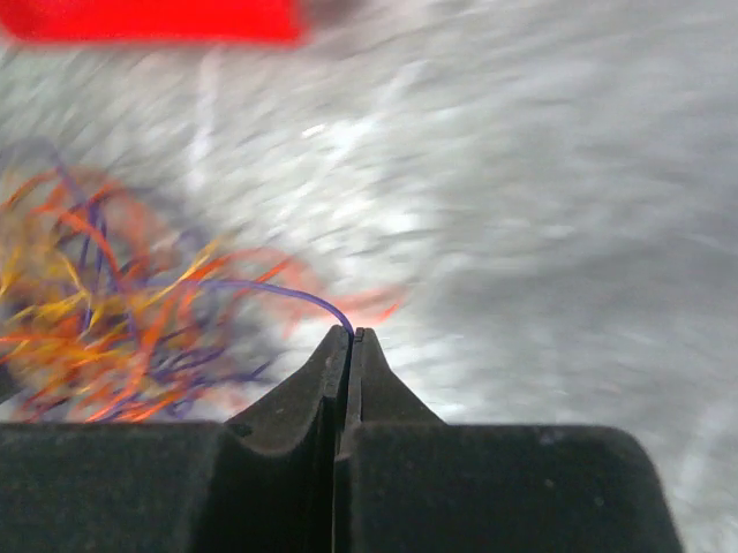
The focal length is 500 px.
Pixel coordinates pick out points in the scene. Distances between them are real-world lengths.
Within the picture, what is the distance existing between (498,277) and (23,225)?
22.2 centimetres

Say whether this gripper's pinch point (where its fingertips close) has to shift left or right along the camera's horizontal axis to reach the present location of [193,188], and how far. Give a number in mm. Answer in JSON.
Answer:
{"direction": "left", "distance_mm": 71}

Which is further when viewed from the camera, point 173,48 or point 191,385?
point 191,385

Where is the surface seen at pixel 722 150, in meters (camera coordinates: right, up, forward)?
(0.121, 0.043, 0.169)

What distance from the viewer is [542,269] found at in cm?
18.8

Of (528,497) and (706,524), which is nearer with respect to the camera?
(528,497)

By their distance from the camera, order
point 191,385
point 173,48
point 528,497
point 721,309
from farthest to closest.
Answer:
point 191,385 > point 173,48 > point 721,309 > point 528,497

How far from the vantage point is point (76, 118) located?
0.223 meters

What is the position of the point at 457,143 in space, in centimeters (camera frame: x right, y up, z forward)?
(3.3, 5.0, 18.8)

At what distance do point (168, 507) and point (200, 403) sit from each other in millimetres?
218

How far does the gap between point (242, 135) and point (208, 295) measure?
71mm

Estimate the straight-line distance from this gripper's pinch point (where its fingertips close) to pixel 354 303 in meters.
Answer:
0.058

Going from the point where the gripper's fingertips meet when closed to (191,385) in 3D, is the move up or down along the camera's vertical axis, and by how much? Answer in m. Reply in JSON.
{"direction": "down", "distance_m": 0.032}

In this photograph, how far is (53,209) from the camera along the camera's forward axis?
0.233 metres

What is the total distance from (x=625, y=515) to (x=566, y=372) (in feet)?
0.576

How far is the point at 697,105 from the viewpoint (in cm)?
16.8

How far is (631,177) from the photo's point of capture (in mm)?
176

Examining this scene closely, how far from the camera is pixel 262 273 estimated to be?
0.214 m

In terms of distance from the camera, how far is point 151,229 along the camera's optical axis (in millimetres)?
223

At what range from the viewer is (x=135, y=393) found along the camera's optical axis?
0.239 m

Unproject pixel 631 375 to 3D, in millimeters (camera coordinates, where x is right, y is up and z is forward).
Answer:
(99, -37, 187)

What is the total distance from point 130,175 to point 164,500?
22.0 centimetres

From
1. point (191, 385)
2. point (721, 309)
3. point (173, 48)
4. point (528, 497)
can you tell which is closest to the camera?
point (528, 497)

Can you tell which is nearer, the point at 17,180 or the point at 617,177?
the point at 617,177

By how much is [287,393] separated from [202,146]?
15.2cm

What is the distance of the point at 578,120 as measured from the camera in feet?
0.581

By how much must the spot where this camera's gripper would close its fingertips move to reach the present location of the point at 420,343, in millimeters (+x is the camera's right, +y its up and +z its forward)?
(26, -9, 54)
